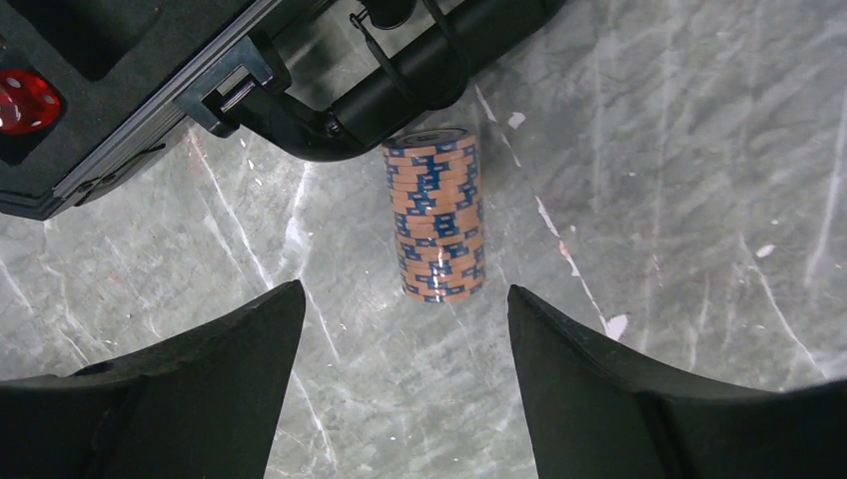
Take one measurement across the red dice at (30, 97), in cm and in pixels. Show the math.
Physical size ~ 2.2 cm
Endpoints: (30, 73), (30, 132)
Size in the image = 132 - 73 = 59 px
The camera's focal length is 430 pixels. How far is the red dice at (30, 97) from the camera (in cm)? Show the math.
Distance from the camera = focal length * physical size / size in the image = 430 * 2.2 / 59 = 16.0 cm
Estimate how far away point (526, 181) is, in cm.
20.4
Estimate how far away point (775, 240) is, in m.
0.210
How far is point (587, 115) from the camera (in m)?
0.190
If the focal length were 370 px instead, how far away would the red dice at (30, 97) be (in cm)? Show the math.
Distance from the camera = focal length * physical size / size in the image = 370 * 2.2 / 59 = 13.8 cm
